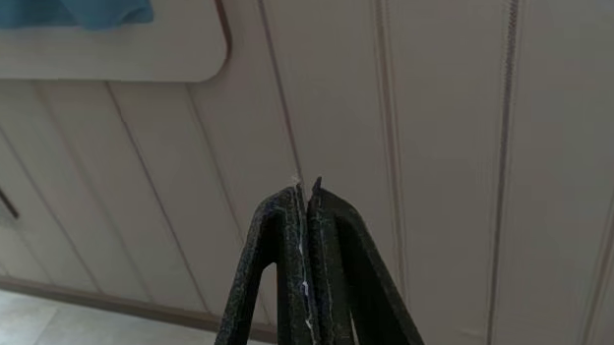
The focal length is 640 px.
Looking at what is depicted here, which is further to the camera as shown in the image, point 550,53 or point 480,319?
point 480,319

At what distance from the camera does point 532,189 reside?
0.667 m

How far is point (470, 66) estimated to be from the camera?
60.0 centimetres

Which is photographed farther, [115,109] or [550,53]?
[115,109]

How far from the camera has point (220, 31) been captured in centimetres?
64.1

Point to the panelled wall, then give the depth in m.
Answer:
(602,115), 0.591 m

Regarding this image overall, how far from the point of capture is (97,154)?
2.833 ft

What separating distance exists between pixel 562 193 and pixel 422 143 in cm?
14.5

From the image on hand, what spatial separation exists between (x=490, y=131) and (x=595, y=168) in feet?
0.338

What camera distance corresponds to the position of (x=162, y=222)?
36.54 inches

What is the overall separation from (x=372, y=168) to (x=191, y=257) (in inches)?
14.77

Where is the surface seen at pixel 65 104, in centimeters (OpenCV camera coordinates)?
(-31.6, -8.8, 81.6)

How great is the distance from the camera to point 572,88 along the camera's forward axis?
0.584m

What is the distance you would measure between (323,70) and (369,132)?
8.4cm

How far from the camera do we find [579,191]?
0.652 m

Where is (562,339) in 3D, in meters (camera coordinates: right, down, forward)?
(0.316, 0.210, 0.809)

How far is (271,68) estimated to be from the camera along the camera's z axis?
0.668 m
